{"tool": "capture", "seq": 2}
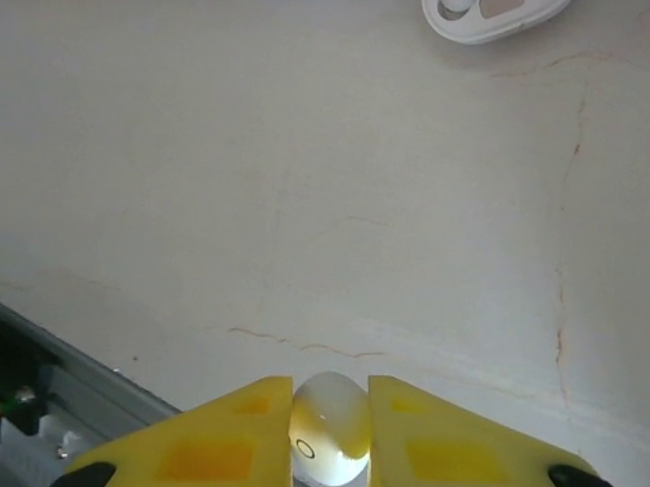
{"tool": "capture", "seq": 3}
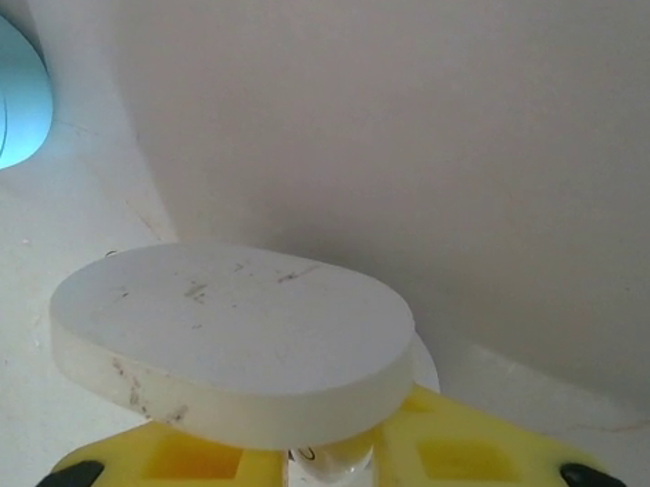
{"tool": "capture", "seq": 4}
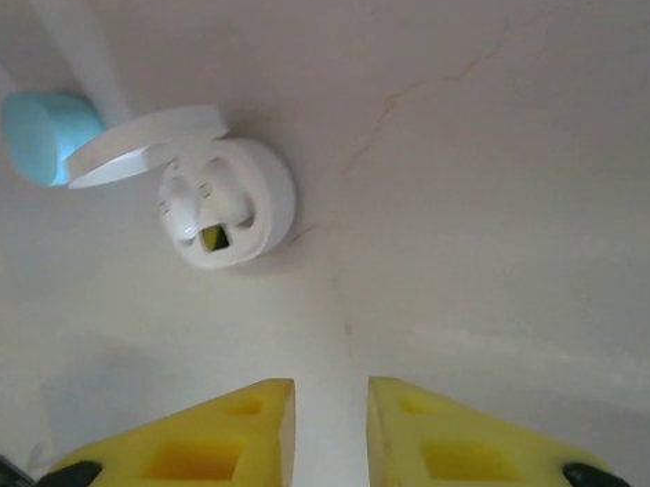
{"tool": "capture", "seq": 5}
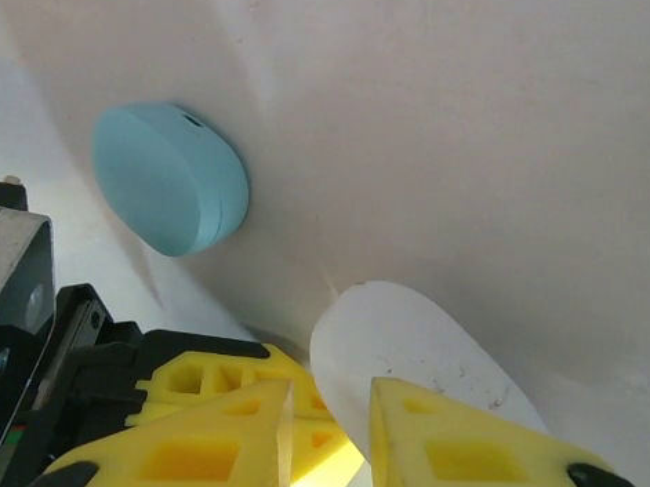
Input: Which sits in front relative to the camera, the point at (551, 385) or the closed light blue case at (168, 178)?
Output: point at (551, 385)
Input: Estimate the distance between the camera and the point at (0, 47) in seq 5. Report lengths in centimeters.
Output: 26.0
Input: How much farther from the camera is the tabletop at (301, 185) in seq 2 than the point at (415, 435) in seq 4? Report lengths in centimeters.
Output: 19.9
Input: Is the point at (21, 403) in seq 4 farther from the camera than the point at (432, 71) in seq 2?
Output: Yes.
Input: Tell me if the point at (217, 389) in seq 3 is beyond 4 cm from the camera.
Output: Yes.
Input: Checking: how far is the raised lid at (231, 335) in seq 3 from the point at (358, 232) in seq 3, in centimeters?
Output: 4.2
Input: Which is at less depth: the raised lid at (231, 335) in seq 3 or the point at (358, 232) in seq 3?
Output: raised lid at (231, 335) in seq 3
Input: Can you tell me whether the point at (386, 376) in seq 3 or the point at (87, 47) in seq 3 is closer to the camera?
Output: point at (386, 376) in seq 3
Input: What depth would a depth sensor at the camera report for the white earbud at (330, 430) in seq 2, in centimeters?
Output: 9.3
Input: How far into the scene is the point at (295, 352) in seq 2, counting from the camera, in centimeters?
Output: 28.5
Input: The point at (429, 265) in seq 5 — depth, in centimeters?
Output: 14.4
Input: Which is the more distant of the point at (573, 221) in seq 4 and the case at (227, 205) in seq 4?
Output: case at (227, 205) in seq 4
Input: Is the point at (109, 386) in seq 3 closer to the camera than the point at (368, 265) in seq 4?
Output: Yes.
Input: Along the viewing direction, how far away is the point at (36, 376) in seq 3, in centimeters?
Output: 18.3
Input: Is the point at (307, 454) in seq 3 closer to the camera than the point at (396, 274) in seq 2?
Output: Yes.
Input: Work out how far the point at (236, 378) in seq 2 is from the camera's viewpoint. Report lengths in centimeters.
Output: 30.8
